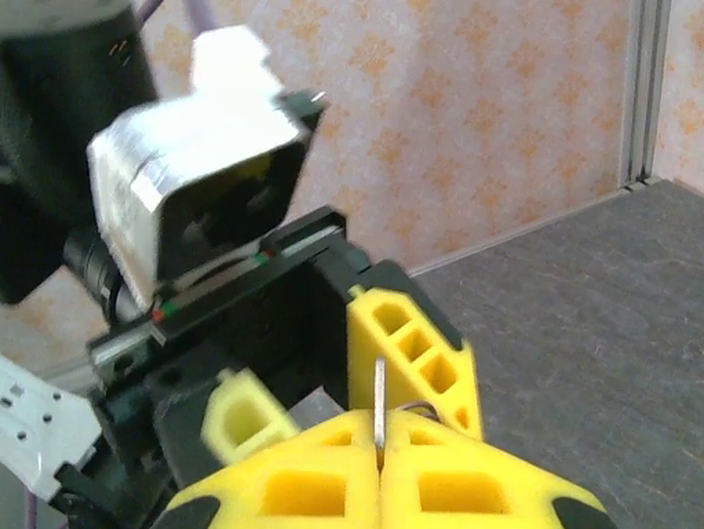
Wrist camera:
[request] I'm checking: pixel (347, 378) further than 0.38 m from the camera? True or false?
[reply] False.
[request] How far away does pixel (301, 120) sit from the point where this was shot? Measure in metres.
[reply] 0.144 m.
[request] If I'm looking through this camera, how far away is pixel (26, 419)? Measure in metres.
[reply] 0.405 m.
